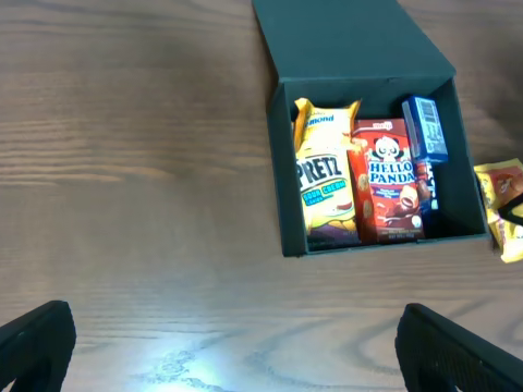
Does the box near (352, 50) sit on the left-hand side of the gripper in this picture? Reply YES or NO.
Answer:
NO.
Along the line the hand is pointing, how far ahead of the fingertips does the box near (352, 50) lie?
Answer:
Around 14.5 in forward.
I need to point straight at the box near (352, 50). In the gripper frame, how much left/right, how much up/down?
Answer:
Move the gripper 5.4 in right and 1.7 in up.
